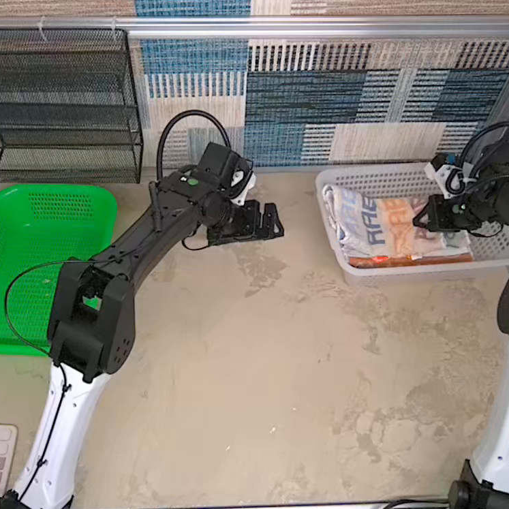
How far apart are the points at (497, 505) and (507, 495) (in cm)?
1.9
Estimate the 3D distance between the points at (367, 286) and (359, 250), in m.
0.088
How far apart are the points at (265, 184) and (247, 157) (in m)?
0.089
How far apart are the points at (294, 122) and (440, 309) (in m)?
0.502
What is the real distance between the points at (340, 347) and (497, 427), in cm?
32.2
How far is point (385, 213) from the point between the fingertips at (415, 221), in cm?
6.0
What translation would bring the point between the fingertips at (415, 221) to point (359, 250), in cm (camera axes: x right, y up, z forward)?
-12.5, -5.5, -4.5
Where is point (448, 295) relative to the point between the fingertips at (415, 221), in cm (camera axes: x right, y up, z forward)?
5.7, -14.5, -2.1
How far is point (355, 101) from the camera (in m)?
1.135
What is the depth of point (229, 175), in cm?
83.2
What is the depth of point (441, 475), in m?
0.809
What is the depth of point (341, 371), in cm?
92.4
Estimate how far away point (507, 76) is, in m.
1.080
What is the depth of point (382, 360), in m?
0.929
